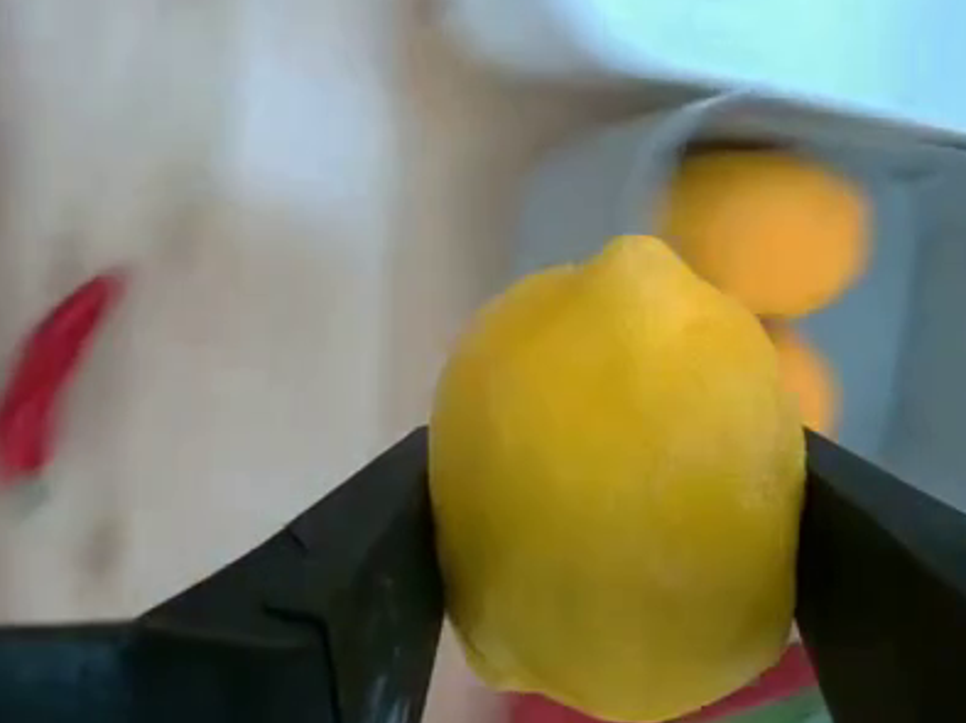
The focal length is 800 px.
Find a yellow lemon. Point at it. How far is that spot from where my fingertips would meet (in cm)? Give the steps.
Where the fingertips would meet: at (611, 465), depth: about 10.9 cm
Yellow lemon: at (614, 474), depth: about 8.2 cm
Ahead = object depth - fingertip depth = 8.2 - 10.9 = -2.7 cm
Right of the fingertips: about -0.2 cm
Down from the fingertips: about -0.4 cm
Total distance = sqrt(ahead^2 + right^2 + down^2) = sqrt((-2.7)^2 + (-0.2)^2 + (-0.4)^2) = 2.7 cm
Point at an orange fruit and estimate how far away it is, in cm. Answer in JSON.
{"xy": [766, 216], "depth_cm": 22.6}
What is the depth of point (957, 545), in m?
0.071
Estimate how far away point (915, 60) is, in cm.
29.1
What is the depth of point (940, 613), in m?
0.068
